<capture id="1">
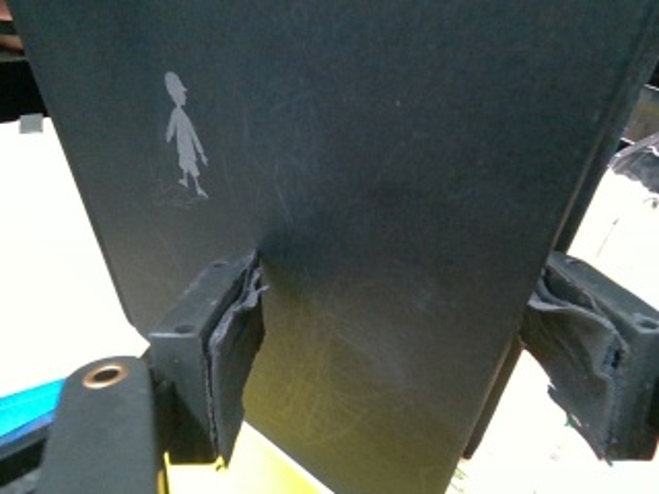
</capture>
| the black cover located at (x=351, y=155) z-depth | 89 mm. |
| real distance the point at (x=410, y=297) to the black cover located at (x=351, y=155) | 33 mm. |
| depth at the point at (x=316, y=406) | 136 mm. |
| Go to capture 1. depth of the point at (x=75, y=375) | 63 mm. |
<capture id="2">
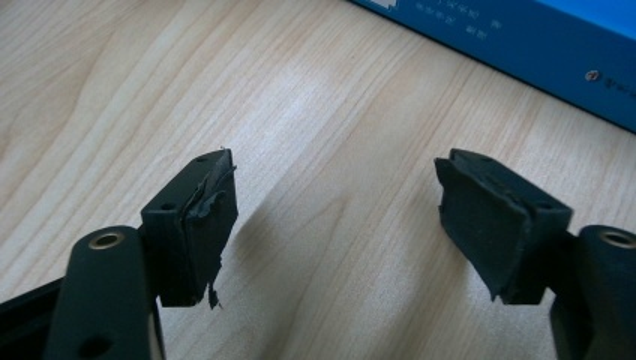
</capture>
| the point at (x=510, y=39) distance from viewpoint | 112 mm. |
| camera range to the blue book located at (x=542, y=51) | 108 mm. |
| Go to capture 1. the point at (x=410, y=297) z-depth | 96 mm. |
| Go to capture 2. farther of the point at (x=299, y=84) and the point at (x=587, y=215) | The point at (x=299, y=84). |
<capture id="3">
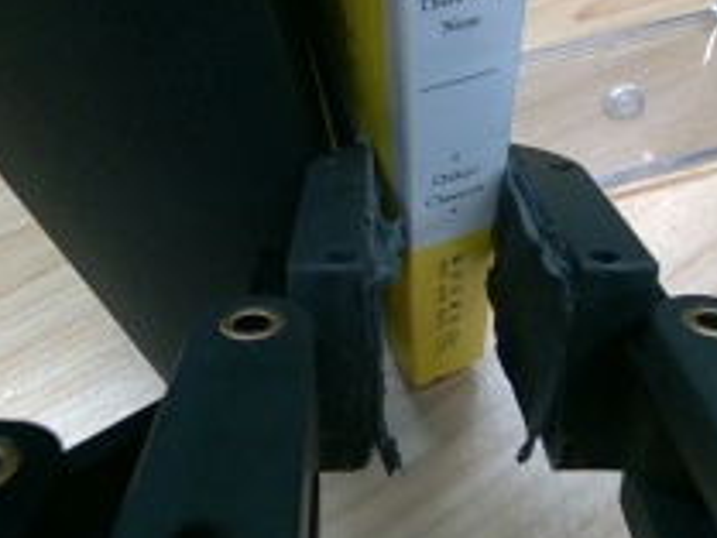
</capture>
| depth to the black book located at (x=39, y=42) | 73 mm. |
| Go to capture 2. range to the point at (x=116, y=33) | 150 mm. |
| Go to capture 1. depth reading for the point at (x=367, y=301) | 104 mm. |
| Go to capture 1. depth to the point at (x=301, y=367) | 131 mm. |
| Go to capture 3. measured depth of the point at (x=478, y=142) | 85 mm. |
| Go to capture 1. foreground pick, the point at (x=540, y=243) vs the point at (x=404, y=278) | The point at (x=540, y=243). |
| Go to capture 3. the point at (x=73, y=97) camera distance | 79 mm. |
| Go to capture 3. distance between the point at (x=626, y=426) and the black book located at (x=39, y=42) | 74 mm. |
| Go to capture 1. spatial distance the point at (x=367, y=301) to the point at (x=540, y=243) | 42 mm. |
